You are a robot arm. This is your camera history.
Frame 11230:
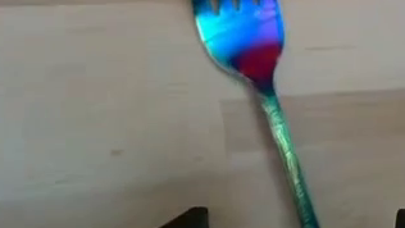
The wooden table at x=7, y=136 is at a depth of 0.116 m.
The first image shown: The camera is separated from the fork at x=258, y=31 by 0.121 m.
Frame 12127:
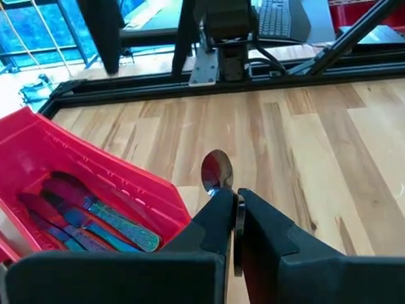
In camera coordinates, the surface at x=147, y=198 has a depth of 0.269 m.
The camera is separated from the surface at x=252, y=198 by 0.093 m.
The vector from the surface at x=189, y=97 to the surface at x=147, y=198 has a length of 0.306 m.
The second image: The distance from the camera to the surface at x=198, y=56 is 0.589 m.
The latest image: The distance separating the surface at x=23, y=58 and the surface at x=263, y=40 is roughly 3.332 m.
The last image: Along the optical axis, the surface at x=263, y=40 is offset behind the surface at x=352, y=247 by 0.588 m.
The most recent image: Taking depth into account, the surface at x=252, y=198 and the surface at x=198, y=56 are 0.543 m apart.
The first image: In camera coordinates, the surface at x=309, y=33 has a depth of 0.126 m.
